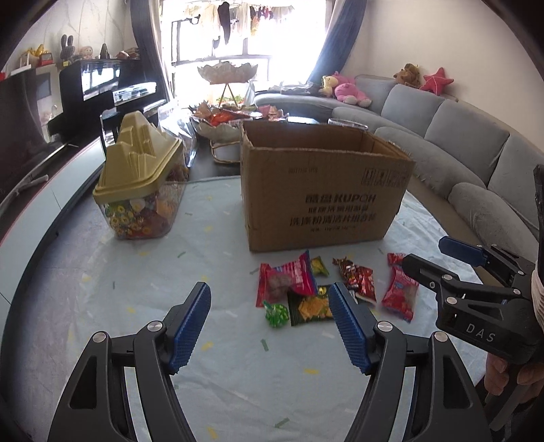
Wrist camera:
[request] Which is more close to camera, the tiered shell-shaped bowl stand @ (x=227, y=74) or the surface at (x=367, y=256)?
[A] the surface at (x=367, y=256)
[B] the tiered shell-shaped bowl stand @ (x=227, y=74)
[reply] A
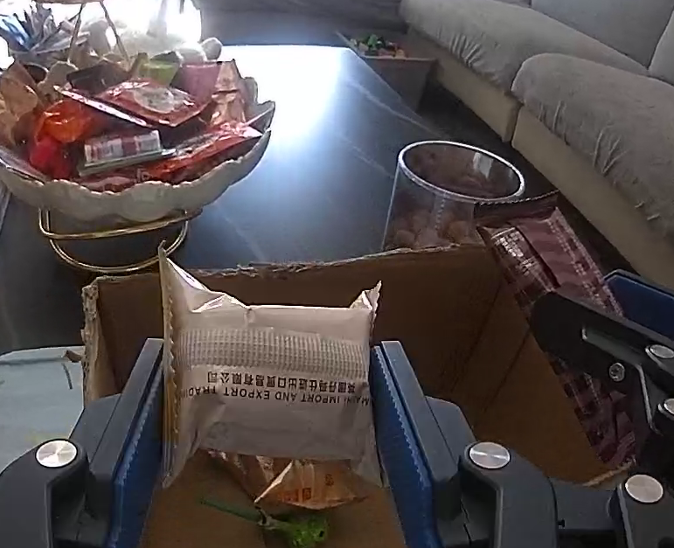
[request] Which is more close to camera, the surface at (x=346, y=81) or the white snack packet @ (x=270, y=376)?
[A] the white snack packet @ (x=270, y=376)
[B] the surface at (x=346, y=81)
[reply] A
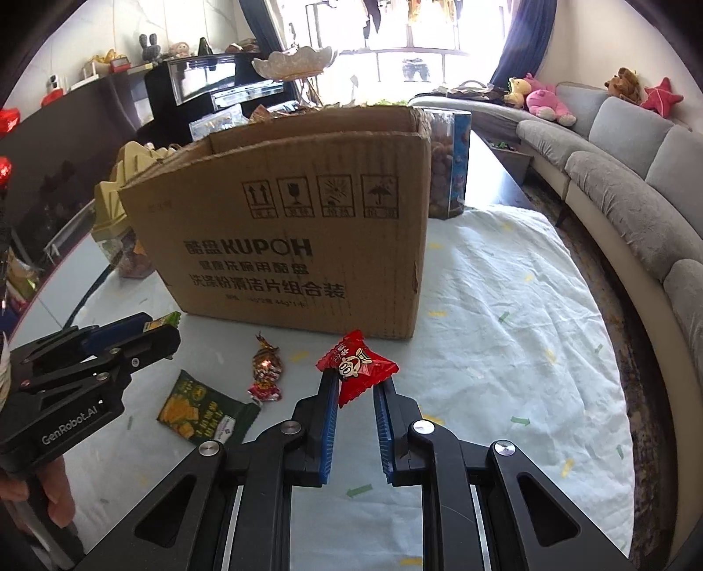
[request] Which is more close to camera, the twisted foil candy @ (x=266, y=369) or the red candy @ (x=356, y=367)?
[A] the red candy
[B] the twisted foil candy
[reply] A
